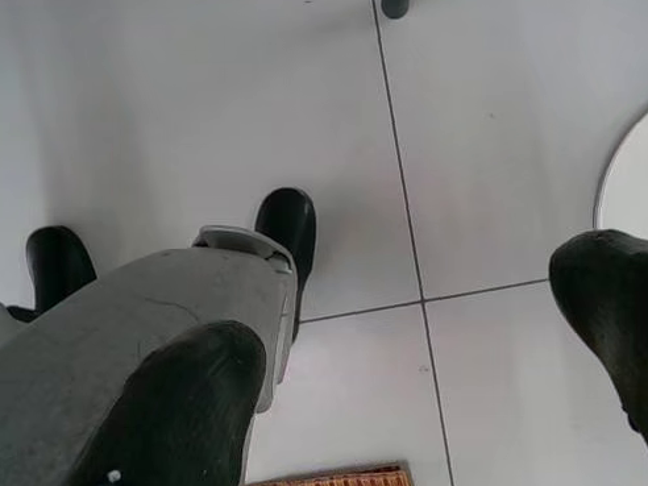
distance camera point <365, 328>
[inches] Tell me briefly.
Around 24.0 inches.

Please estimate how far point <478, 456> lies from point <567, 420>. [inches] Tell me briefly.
Close to 4.4 inches.

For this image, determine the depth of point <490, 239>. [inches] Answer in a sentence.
I'd estimate 23.3 inches.

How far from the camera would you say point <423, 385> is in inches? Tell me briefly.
About 24.1 inches from the camera.

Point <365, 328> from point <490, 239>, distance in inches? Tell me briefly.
Best guess: 6.9 inches.

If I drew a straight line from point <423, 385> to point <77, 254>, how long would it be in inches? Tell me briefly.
Around 16.4 inches.

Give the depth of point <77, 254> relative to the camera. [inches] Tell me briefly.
Roughly 23.7 inches from the viewpoint.

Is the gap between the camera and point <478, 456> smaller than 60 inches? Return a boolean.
True

